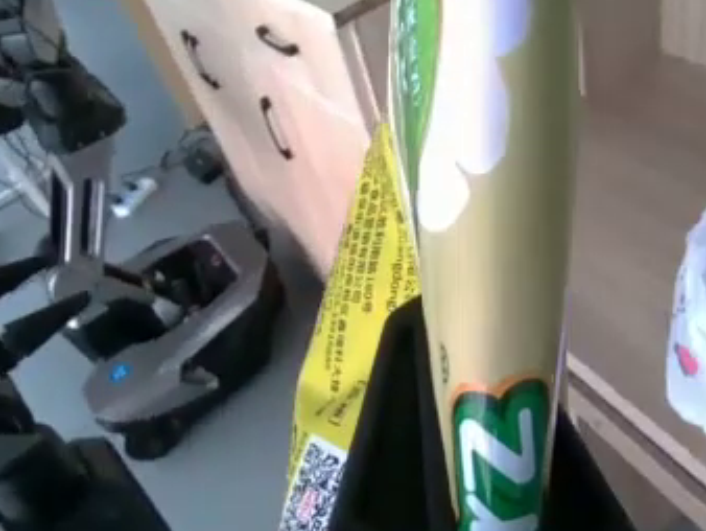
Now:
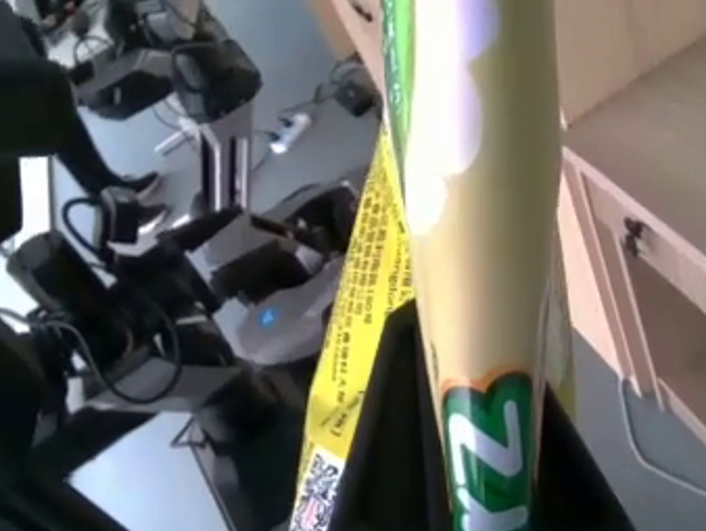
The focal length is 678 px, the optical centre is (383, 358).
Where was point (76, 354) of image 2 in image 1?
out of view
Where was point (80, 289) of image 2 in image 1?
out of view
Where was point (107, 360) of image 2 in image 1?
out of view
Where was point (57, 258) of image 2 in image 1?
out of view
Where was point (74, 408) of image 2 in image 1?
out of view
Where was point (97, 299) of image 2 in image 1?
out of view
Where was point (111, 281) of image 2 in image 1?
out of view
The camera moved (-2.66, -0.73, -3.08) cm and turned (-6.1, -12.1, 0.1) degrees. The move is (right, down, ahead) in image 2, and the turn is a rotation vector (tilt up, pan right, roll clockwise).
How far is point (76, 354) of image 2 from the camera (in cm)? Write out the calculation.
In image 1: out of view, so can't triangulate
Depth ≈ 58.7 cm
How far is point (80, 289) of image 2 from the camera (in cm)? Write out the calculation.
In image 1: out of view, so can't triangulate
Depth ≈ 57.1 cm
